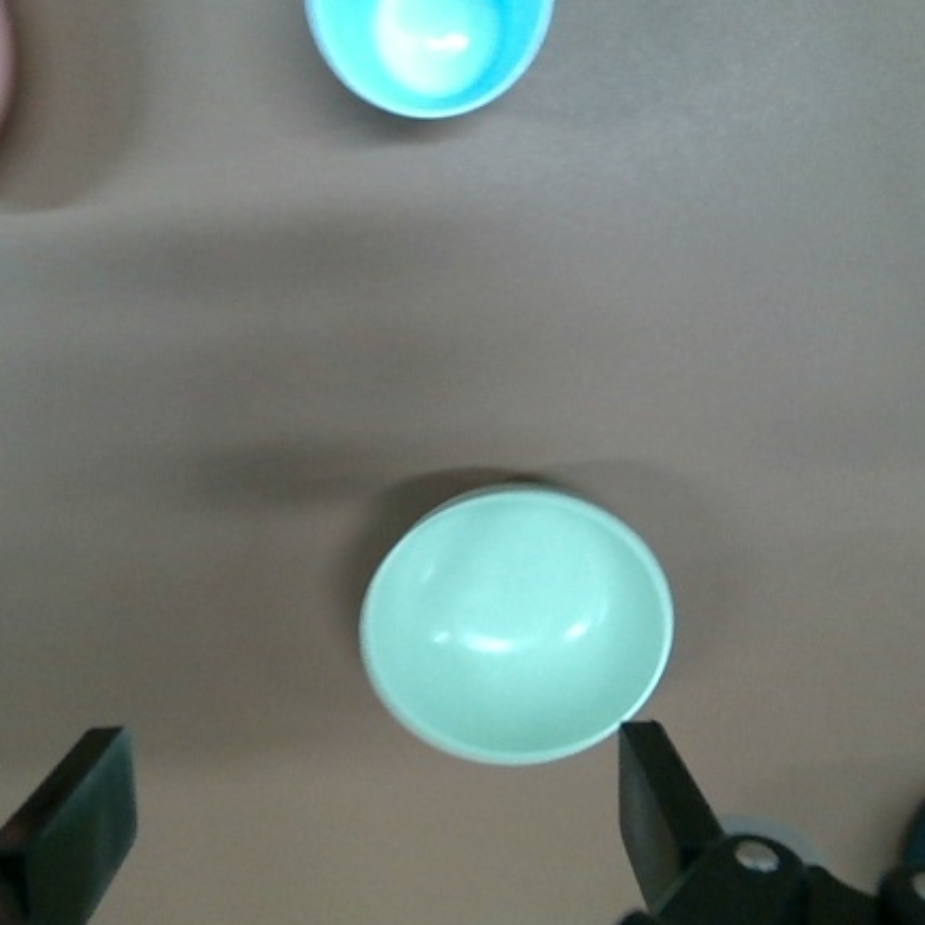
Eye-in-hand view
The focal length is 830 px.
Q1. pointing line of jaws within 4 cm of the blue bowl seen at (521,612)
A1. no

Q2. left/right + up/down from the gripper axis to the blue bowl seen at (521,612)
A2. right 5.7 cm, down 5.8 cm

